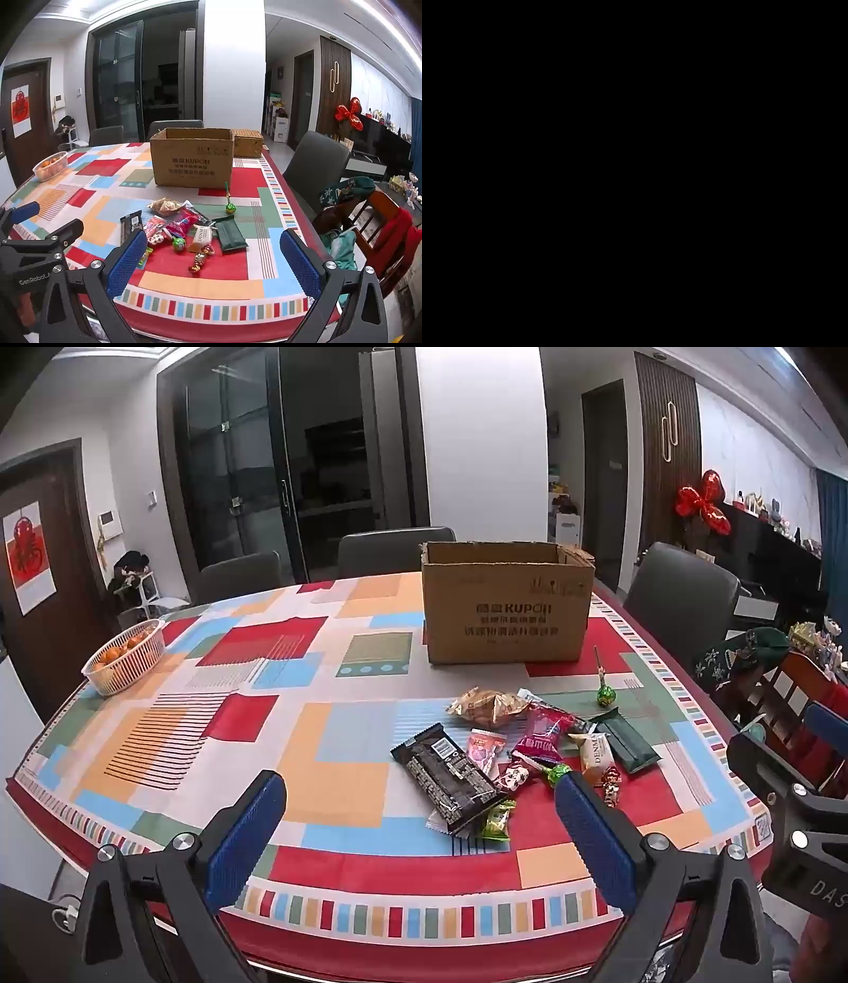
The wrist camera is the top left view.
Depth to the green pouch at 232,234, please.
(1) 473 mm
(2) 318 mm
2
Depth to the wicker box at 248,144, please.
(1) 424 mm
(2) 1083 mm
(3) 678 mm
3
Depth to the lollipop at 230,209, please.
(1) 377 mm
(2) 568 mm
1
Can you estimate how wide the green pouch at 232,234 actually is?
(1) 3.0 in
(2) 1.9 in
2
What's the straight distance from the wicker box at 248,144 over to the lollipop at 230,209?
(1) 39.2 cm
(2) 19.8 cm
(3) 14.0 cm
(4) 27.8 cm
1
